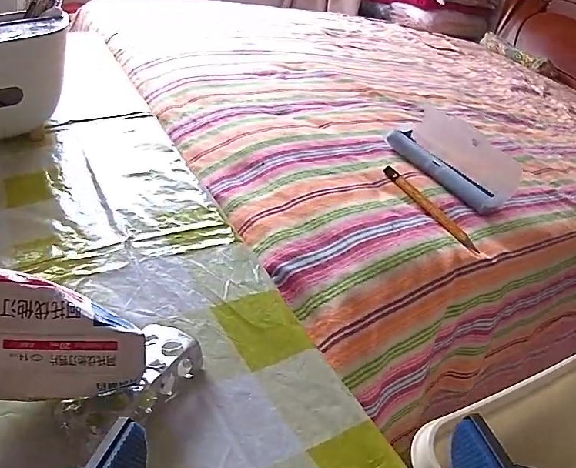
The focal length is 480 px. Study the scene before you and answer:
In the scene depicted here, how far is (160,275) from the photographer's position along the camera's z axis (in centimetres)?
31.1

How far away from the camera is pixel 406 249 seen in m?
0.38

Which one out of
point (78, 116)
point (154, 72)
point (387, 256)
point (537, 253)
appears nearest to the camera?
point (387, 256)

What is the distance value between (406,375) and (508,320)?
0.18 m

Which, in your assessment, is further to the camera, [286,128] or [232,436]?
[286,128]

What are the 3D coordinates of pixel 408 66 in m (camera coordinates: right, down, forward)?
(0.281, -0.406, 1.059)

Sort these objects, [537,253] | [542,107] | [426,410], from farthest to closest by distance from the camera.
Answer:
1. [542,107]
2. [537,253]
3. [426,410]

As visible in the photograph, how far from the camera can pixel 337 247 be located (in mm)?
382

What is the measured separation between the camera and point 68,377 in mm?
182

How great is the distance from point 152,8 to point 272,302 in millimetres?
1119

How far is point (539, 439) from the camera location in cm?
32.4

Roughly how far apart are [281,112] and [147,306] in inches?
15.18

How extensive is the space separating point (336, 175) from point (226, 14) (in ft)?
3.01

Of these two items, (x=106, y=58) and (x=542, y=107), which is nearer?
(x=106, y=58)

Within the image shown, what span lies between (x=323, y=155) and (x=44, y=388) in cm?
38.5

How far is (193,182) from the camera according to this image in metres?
0.42

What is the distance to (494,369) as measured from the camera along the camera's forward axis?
1.634 feet

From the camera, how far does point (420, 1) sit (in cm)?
231.4

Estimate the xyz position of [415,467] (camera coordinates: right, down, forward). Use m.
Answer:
(0.067, 0.120, 0.219)

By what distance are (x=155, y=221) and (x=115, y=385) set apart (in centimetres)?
19.2

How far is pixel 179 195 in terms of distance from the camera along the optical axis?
399 millimetres

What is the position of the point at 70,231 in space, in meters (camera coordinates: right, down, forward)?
(-0.164, -0.006, 0.334)

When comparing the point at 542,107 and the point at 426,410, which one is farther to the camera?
the point at 542,107
